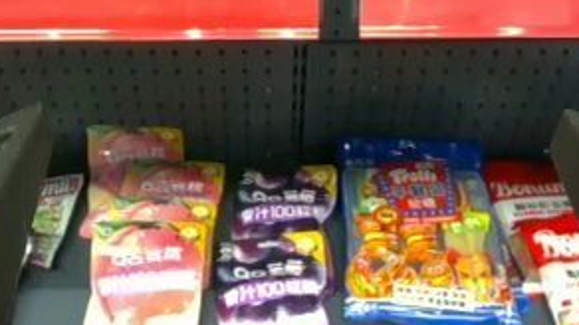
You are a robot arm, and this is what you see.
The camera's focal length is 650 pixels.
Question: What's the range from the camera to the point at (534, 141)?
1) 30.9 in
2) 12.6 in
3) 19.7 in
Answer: 1

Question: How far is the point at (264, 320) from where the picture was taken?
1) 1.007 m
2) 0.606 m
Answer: 2

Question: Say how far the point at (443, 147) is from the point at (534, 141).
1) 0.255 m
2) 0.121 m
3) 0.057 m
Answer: 2

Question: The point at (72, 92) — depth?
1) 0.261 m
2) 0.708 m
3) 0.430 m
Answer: 2

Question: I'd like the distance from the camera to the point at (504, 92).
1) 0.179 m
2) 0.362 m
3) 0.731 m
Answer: 3

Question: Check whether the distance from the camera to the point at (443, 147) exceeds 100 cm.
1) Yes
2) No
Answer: 2

